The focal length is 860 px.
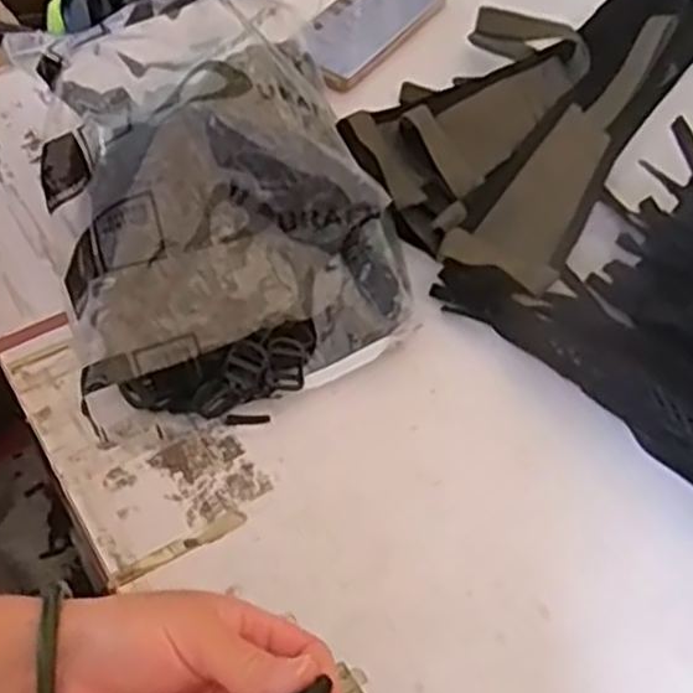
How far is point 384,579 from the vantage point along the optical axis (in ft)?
1.66

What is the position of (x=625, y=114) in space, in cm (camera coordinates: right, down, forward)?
(21.4, -17.9, 69.4)

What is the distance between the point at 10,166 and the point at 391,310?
12.60 inches

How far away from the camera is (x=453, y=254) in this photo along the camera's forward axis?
60.5 cm

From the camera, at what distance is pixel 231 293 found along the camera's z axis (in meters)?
0.55

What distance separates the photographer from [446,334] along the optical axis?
608 mm

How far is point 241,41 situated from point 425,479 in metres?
0.38

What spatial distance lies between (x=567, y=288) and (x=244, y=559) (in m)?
0.29

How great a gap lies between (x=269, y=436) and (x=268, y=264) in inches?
4.46

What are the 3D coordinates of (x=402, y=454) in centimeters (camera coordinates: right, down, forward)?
(3.5, 7.0, 55.6)

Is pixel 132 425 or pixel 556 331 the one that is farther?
pixel 556 331

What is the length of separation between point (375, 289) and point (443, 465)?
0.418 ft

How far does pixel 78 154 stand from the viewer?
1.851 feet

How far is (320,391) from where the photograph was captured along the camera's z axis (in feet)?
1.87

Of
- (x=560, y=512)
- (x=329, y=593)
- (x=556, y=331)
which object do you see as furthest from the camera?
(x=556, y=331)

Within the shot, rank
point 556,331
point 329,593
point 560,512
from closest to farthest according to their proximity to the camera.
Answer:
point 329,593 → point 560,512 → point 556,331

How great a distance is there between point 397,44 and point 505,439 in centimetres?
38.8

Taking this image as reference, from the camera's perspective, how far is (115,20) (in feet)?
1.86

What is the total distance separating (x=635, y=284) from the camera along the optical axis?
2.043 ft

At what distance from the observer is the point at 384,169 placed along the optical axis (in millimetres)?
625

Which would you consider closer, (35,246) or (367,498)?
(367,498)

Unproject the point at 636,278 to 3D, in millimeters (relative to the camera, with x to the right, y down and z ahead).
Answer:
(201, -47, 623)
